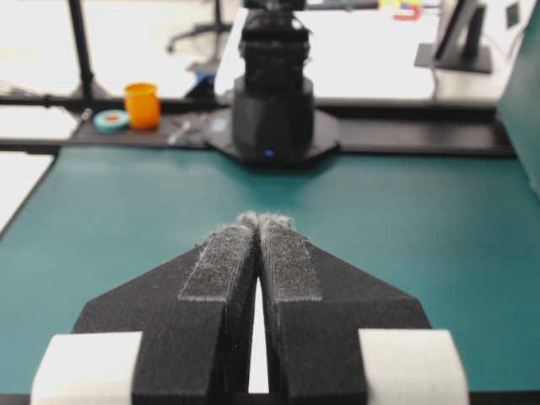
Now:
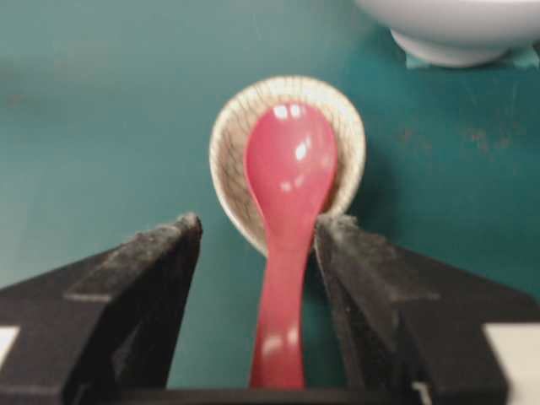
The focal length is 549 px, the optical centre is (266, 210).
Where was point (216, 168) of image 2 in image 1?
out of view
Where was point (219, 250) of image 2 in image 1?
out of view
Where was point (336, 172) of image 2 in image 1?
out of view
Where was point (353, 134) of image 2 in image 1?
out of view
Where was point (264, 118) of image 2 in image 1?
out of view
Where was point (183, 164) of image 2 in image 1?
out of view
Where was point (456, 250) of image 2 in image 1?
out of view
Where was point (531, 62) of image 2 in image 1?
out of view
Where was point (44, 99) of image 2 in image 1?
out of view
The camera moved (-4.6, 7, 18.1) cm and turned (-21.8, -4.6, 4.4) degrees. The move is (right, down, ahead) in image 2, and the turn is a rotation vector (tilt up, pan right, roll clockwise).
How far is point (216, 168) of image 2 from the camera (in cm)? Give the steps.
In image 1: out of view, so can't triangulate
Depth ≈ 21.3 cm
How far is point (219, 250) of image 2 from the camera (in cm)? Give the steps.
In image 1: out of view, so can't triangulate
Depth ≈ 23.2 cm
